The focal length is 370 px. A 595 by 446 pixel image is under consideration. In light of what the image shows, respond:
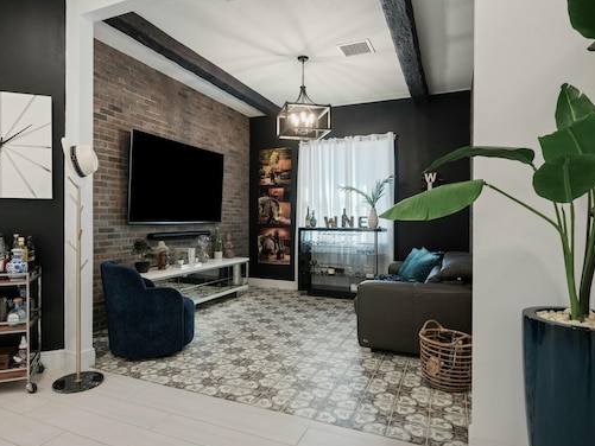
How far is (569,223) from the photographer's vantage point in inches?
69.0

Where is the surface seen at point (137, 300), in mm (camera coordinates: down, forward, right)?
(645, 3035, -1332)

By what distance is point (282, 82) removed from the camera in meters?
5.18

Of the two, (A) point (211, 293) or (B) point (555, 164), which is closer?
(B) point (555, 164)

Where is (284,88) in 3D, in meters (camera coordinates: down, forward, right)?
(-1.95, 5.42, -0.20)

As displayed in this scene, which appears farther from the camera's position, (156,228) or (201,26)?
(156,228)

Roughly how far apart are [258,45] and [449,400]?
3756 millimetres

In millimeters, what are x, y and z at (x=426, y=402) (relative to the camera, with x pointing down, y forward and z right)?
(1189, 2515, 850)

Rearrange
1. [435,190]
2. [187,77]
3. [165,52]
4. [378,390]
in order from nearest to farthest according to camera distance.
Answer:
[435,190] → [378,390] → [165,52] → [187,77]

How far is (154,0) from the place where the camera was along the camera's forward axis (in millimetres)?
2812

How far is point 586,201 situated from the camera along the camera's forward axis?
171cm

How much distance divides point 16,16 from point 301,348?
3.60 metres

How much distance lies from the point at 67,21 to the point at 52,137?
3.11 ft

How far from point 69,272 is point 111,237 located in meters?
1.10

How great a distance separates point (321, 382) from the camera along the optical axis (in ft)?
9.09

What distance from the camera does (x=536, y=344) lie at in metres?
1.36

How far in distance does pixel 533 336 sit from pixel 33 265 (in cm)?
323

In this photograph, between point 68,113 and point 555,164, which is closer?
point 555,164

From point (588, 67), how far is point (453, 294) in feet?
6.24

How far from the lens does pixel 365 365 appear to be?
3.12 meters

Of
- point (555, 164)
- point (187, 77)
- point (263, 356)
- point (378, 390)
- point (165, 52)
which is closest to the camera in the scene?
point (555, 164)

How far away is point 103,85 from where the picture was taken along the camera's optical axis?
3.89 m

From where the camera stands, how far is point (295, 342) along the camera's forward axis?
367 centimetres
